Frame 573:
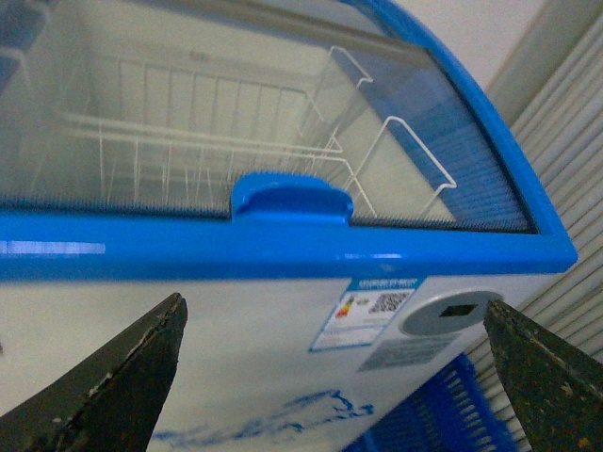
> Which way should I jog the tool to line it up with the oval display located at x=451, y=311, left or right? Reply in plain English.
Going by the photo, right.
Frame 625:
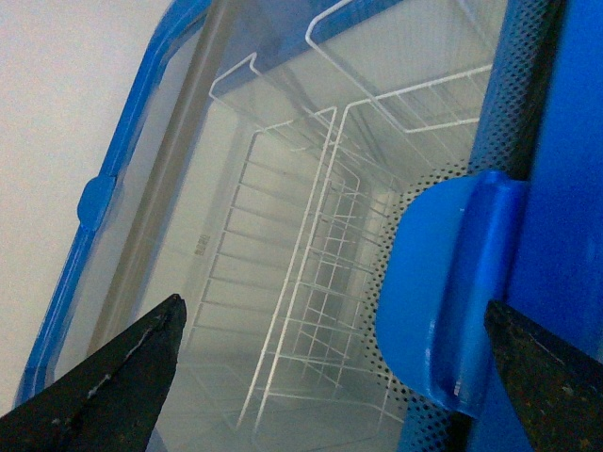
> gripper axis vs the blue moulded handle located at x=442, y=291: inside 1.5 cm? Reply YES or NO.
NO
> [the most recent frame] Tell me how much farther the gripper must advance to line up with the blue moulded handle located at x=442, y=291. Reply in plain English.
1.2 cm from the fingertips.
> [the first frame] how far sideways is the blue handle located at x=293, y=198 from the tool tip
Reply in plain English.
Just about 1.3 cm to the left.
